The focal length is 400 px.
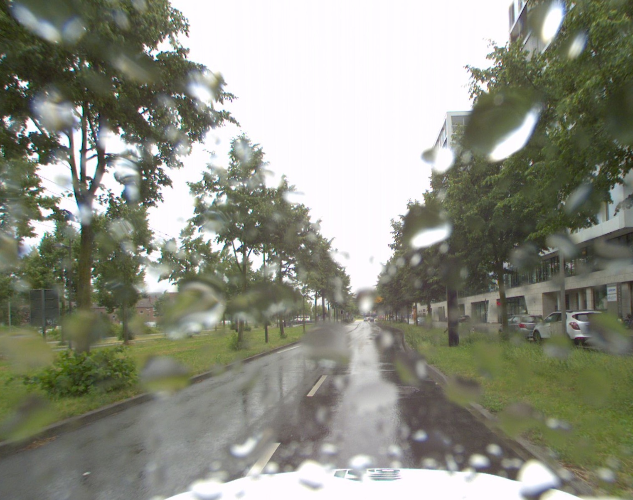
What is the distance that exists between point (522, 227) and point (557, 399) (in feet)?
38.6

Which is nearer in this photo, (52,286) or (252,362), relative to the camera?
(252,362)

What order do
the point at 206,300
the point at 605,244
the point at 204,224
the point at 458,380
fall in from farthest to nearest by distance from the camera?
the point at 206,300 → the point at 605,244 → the point at 204,224 → the point at 458,380

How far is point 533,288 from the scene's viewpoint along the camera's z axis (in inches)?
1700

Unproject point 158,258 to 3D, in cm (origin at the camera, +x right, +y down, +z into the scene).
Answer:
(-1450, 107, 3991)

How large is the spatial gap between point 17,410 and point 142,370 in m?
2.79

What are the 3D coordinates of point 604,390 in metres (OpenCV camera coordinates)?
(4.58, 2.17, 5.67)

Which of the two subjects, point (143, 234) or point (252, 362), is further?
point (143, 234)

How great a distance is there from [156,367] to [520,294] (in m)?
46.0

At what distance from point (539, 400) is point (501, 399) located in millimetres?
772

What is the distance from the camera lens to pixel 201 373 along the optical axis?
1039 centimetres

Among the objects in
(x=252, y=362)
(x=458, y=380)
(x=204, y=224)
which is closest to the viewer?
(x=458, y=380)

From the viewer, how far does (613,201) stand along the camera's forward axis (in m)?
8.72

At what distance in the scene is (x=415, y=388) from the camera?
318 inches

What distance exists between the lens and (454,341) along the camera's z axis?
16547 mm

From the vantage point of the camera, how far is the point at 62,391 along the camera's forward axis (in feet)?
25.5

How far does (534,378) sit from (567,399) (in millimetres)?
1906

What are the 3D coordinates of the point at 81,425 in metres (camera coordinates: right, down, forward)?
(-3.45, 2.59, 6.07)

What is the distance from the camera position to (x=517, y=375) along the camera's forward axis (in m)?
7.73

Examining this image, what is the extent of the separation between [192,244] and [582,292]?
36.6 metres

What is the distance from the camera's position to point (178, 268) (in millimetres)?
41011

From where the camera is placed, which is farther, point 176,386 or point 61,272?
point 61,272

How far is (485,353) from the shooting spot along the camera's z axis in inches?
488
